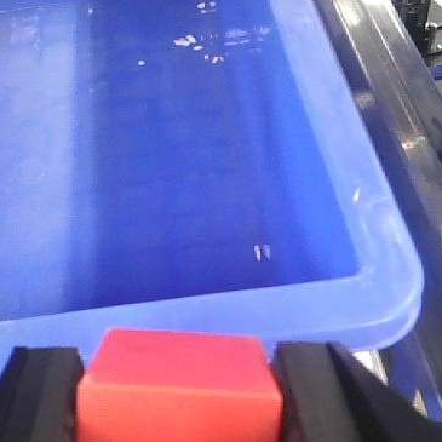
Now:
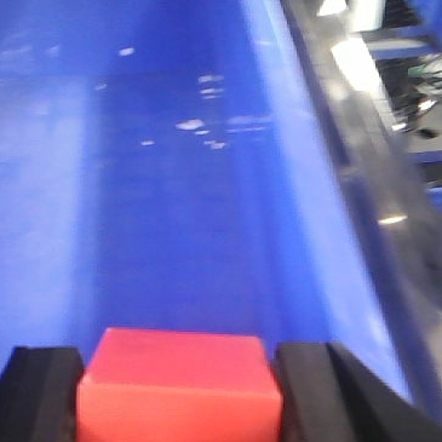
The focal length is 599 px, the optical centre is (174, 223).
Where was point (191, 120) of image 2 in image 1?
[184, 36]
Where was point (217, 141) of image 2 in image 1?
[212, 55]
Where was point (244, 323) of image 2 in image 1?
[248, 233]
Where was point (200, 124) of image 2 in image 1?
[192, 40]
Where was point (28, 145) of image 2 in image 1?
[18, 76]
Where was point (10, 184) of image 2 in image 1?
[2, 116]
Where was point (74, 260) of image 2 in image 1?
[71, 185]
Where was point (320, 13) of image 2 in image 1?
out of view
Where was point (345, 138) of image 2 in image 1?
[349, 40]
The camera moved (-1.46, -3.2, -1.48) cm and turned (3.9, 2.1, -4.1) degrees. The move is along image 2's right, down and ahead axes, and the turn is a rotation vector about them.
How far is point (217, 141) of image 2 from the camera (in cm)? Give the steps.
Same point in image 1: (212, 55)
Lens distortion: small
With the camera's turn undone = (212, 55) rotated by (-3.9, -2.1, 4.1) degrees = (200, 101)
Disparity in y = 101 - 141 = -40 px
Pixels from centre = 101 - 223 = -122 px
Depth = (focal length × move down - pixels from centre × move ahead) / disparity = (599 × (-3.2) - (-122) × (-1.48)) / (-40) = (-1916.8 - 180.56) / (-40) = -2097.36 / (-40) = 52.4 cm
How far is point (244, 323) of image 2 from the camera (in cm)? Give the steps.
Same point in image 1: (248, 233)
Lens distortion: small
With the camera's turn undone = (248, 233) rotated by (-3.9, -2.1, 4.1) degrees = (224, 278)
Disparity in y = 278 - 323 = -45 px
Pixels from centre = 278 - 223 = 55 px
Depth = (focal length × move down - pixels from centre × move ahead) / disparity = (599 × (-3.2) - 55 × (-1.48)) / (-45) = (-1916.8 - (-81.4)) / (-45) = -1835.4 / (-45) = 40.8 cm
